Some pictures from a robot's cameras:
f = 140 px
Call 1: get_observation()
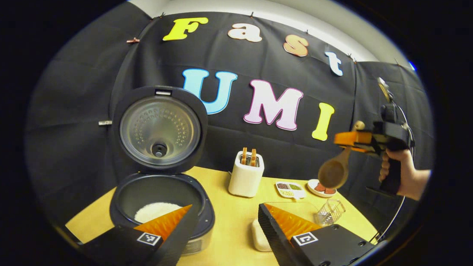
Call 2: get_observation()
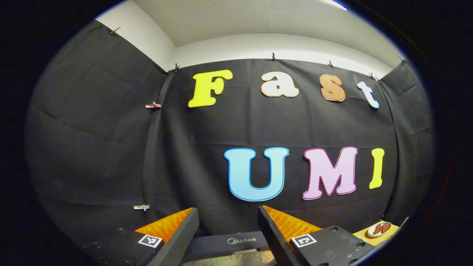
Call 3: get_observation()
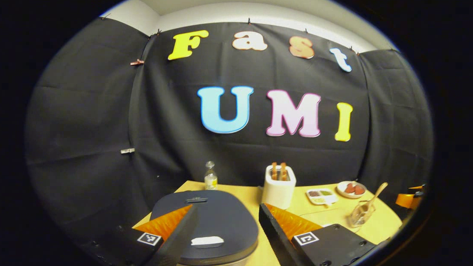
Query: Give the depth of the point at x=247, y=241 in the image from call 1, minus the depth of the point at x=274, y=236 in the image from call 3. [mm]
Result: 206 millimetres.
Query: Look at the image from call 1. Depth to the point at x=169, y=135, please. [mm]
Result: 318 millimetres.
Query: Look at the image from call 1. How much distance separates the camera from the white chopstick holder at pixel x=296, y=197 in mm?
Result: 553 millimetres.
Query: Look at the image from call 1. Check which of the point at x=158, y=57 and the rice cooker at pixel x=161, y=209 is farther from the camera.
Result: The point at x=158, y=57.
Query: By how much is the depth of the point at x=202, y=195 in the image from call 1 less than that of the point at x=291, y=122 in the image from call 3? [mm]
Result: 485 millimetres.
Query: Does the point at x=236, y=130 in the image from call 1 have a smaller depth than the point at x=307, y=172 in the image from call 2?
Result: No.
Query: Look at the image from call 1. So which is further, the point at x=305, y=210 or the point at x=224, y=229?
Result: The point at x=305, y=210.
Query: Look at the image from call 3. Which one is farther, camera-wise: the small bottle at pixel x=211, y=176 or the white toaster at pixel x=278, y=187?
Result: The small bottle.
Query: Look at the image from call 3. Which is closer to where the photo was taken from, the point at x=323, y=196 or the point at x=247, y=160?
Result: The point at x=323, y=196.
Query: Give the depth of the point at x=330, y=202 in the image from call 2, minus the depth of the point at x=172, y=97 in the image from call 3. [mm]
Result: -289 millimetres.
